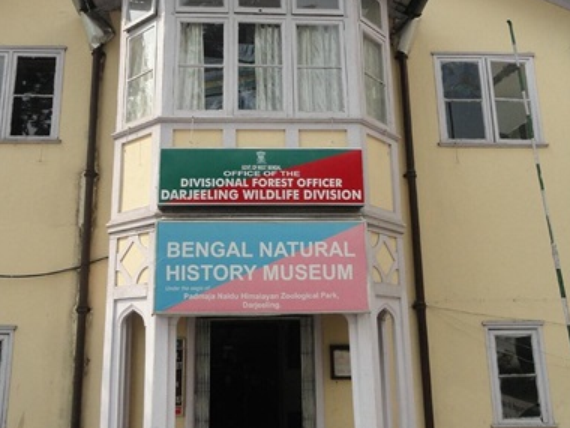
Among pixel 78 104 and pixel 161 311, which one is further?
pixel 78 104

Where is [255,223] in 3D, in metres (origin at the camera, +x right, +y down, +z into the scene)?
(-0.33, 0.10, 6.33)

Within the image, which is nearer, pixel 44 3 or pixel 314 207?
pixel 314 207

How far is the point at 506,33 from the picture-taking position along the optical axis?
905 cm

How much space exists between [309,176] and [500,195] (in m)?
3.42

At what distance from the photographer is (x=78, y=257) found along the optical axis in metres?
7.61

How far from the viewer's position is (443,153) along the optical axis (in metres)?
8.50

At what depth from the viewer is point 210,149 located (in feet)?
21.5

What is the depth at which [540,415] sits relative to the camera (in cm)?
798

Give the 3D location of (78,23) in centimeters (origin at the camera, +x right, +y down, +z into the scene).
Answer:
(-313, -289, 832)

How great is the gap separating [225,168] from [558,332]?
524 cm

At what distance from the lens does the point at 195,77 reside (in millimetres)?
6971

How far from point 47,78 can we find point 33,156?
4.18 feet

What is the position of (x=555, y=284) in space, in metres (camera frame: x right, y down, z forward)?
(3.80, 0.98, 8.26)

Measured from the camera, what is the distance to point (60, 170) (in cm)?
782

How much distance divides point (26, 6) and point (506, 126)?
7538 mm

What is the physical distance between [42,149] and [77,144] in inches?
19.0

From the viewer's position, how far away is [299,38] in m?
7.23

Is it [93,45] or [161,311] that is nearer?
[161,311]

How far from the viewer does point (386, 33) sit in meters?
7.96

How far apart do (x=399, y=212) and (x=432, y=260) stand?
113cm
